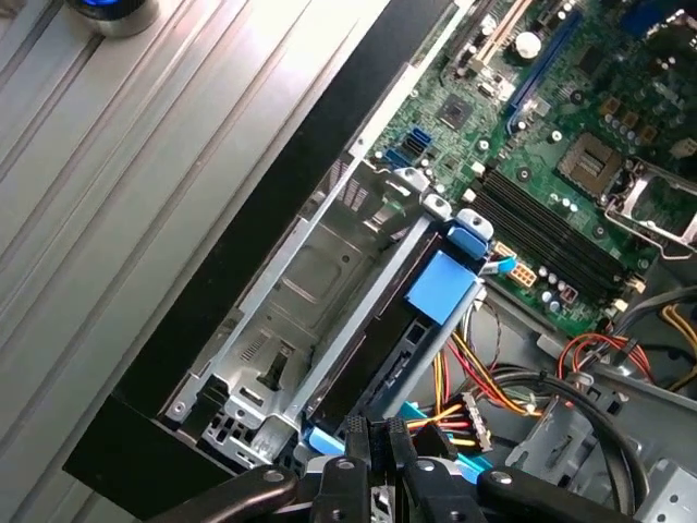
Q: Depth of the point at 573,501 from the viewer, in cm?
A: Approx. 9.6 cm.
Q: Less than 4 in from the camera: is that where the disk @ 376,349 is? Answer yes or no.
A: No.
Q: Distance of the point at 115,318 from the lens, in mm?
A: Approx. 332 mm.
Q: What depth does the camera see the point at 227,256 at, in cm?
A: Approx. 16.3 cm.
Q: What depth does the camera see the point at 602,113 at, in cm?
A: Approx. 33.0 cm.
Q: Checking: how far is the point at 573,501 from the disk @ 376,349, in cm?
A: Approx. 10.0 cm.
